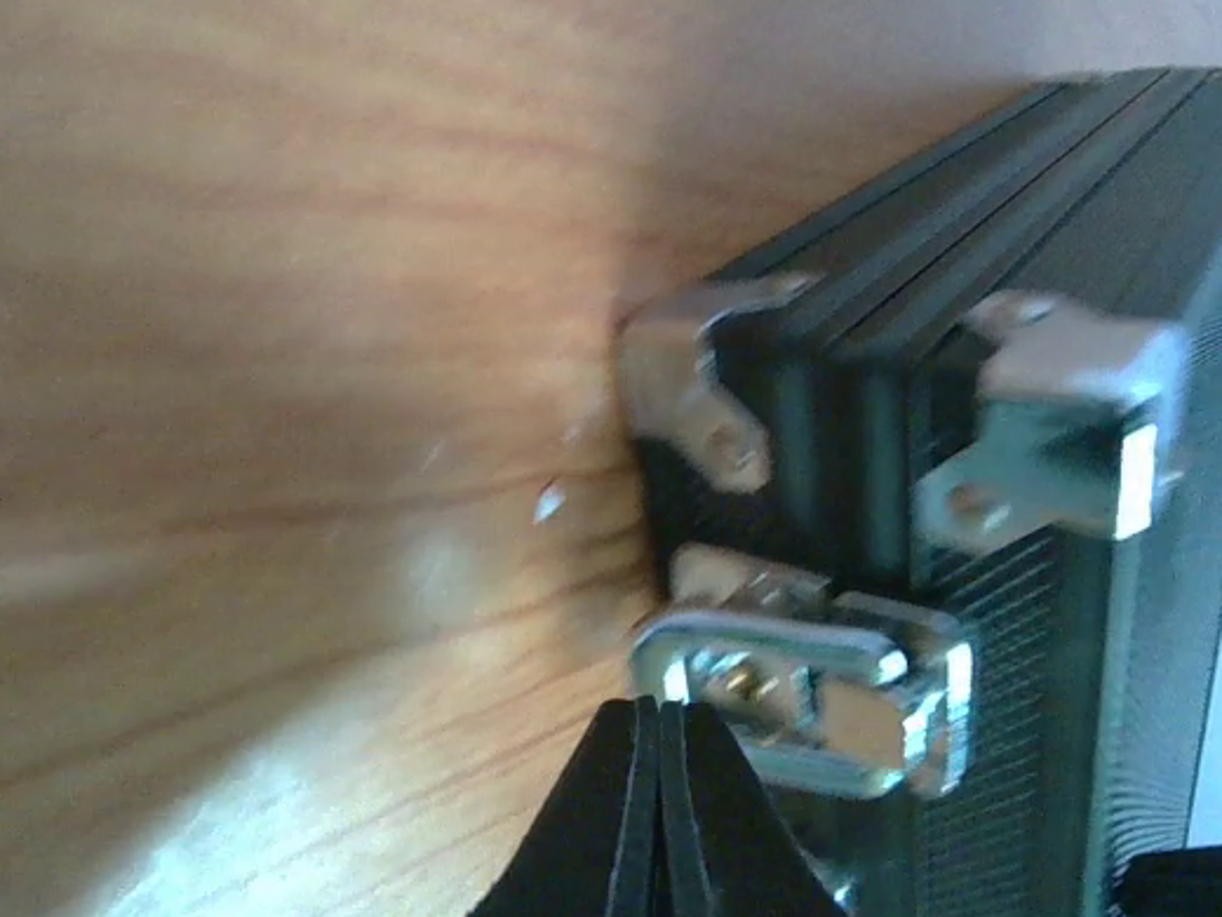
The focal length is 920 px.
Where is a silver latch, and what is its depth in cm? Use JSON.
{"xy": [842, 692], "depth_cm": 10.9}
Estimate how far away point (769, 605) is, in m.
0.117
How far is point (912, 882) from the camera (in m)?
0.131
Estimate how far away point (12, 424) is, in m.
0.066
